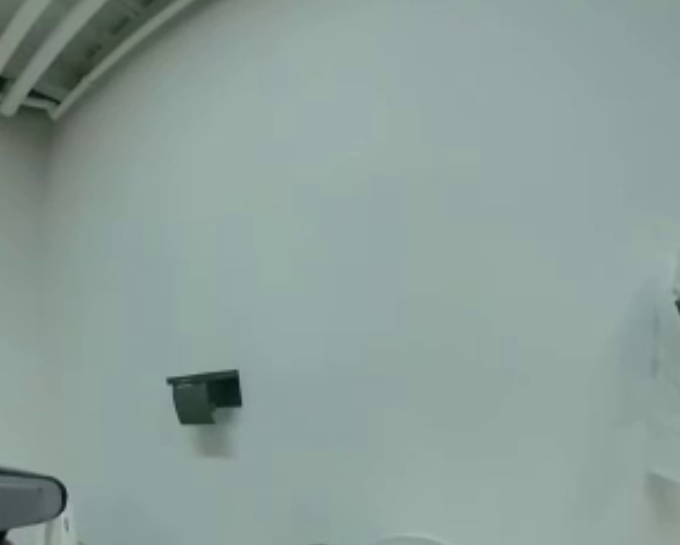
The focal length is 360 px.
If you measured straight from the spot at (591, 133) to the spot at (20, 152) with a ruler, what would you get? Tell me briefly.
Looks like 7.8 ft.
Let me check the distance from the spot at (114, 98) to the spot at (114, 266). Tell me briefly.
roughly 2.7 ft
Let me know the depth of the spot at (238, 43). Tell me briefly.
Depth: 3.8 ft.
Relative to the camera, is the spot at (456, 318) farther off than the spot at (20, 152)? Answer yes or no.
No
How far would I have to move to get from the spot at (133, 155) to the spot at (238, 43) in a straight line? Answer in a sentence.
I'd say 1.8 ft.
